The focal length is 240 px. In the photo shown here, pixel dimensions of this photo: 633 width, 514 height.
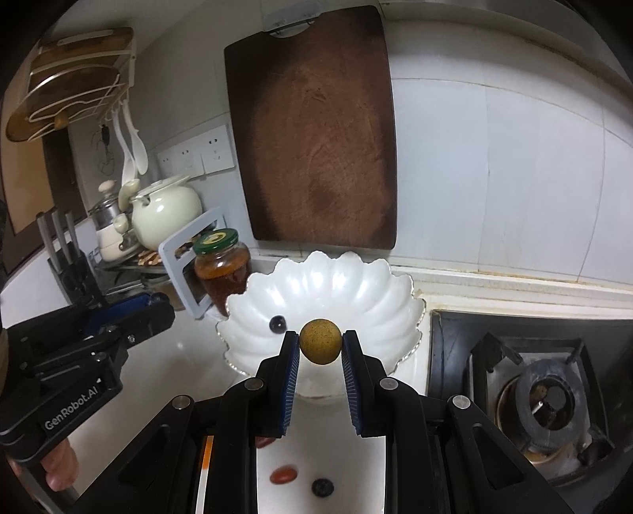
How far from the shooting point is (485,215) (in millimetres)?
316

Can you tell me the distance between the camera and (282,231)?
0.43 m

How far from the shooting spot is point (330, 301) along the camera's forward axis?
41.9 cm

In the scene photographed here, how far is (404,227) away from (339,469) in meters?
0.36

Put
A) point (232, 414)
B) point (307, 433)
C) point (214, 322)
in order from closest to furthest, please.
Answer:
point (232, 414), point (307, 433), point (214, 322)

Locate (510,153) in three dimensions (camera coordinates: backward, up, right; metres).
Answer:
(-0.247, 0.175, 0.283)

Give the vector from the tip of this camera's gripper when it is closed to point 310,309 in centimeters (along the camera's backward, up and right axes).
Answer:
(-28.1, -2.7, -1.7)

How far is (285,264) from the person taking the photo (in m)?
0.43

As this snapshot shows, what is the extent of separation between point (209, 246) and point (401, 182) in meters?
0.32

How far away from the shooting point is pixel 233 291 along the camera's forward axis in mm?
392

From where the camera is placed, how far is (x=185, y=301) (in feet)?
1.28

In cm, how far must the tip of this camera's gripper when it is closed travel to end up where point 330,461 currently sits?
18.4

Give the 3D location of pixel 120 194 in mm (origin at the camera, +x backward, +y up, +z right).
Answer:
(-352, 157, -404)

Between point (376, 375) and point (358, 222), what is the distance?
0.32m

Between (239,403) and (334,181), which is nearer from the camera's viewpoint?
(239,403)

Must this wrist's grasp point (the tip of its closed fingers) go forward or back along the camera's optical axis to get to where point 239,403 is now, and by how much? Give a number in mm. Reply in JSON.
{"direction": "back", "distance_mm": 65}

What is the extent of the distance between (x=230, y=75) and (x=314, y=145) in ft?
0.69

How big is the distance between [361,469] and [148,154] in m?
0.78

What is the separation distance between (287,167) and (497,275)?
0.41 meters

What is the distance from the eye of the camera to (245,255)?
0.40 m

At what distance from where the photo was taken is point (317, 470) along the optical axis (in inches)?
7.71

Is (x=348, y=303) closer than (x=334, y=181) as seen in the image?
No

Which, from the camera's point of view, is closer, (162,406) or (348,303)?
(162,406)

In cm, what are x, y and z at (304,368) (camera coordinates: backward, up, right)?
(-31.1, -13.1, -2.0)

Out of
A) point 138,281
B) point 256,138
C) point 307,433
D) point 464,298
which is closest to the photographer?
point 307,433

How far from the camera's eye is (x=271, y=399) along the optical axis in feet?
0.24

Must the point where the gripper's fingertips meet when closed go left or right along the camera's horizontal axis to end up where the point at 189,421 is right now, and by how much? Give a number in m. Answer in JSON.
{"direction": "left", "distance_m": 0.039}
